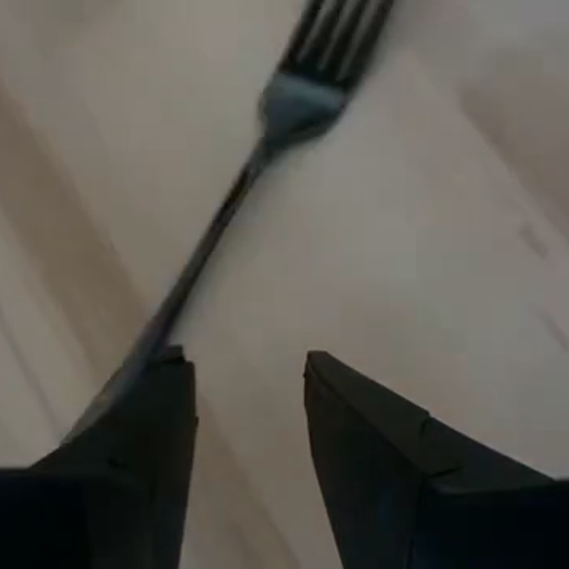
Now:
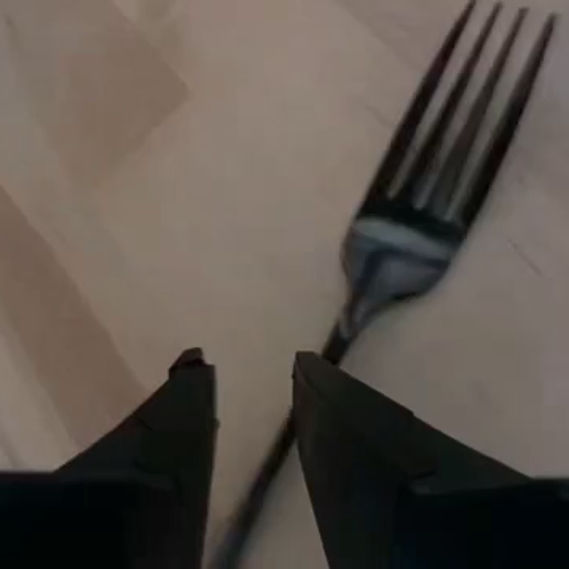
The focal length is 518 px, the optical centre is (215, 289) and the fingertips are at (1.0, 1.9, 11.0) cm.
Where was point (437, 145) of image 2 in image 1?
[335, 21]
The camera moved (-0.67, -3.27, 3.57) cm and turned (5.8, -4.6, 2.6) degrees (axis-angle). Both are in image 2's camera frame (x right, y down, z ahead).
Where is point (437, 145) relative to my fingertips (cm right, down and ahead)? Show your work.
Match in image 1: (335, 21)
Lens distortion: small
With the camera's turn undone = (335, 21) rotated by (-5.8, 4.6, -2.6) degrees = (362, 74)
Parallax in x = 362 - 437 = -75 px
Pixels from centre = 362 - 215 = 147 px
Depth = (focal length · move right - pixels from centre · move ahead) / parallax = (518 · (-0.67) - 147 · 3.57) / (-75) = (-347.06 - 524.79) / (-75) = -871.85 / (-75) = 11.6 cm
Right of the camera = (x - centre x) · depth / focal length = (437 - 215) · 11.6 / 518 = 5.0 cm
Down from the camera = (y - centre y) · depth / focal length = (145 - 289) · 11.6 / 518 = -3.2 cm
From the fingertips = (right, down, depth) - fingertips = (5.0, -3.2, 11.6) - (1.0, 1.9, 11.0) = (4.0, -5.1, 0.6) cm
Between the fingers? no
